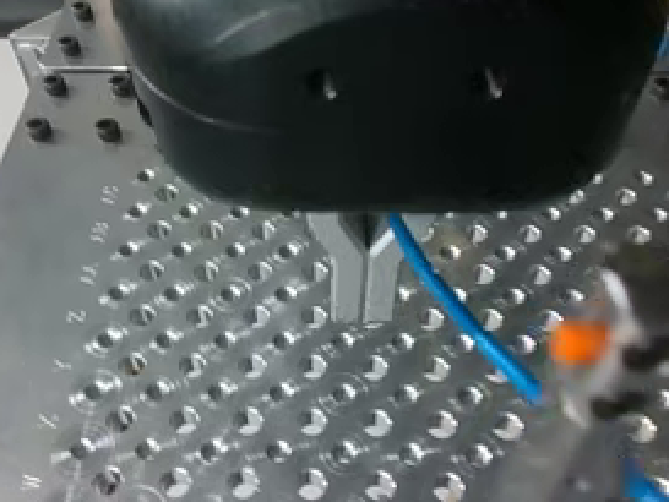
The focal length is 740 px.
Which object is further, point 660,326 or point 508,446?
point 508,446

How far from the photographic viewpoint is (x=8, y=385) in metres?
0.239

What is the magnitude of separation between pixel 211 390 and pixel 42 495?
0.190 ft

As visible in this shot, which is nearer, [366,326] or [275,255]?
[366,326]

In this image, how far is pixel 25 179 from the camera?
0.988 ft

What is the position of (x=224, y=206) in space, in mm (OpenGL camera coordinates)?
(-43, 17, -292)

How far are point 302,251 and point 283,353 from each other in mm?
46

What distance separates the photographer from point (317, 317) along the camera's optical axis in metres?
0.259

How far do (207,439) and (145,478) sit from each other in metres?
0.021

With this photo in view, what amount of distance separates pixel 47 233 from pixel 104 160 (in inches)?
1.72

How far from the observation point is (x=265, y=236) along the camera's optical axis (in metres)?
0.284

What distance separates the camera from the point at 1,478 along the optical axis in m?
0.218

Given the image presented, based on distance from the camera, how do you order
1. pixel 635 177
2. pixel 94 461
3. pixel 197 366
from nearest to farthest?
pixel 94 461, pixel 197 366, pixel 635 177

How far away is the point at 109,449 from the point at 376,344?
9.2 centimetres

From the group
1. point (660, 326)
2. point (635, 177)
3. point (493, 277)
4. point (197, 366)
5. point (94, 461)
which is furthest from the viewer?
point (635, 177)

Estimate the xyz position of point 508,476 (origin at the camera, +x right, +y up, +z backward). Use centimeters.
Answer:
(5.1, -6.6, -22.0)

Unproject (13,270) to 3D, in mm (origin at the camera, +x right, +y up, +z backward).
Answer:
(-118, -7, -270)

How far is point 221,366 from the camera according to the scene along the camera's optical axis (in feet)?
0.801

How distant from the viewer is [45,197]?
0.295m

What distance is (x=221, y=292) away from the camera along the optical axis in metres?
0.265

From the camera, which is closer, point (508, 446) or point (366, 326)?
point (508, 446)

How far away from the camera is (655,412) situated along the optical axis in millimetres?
235

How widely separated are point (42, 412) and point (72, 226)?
0.080 m
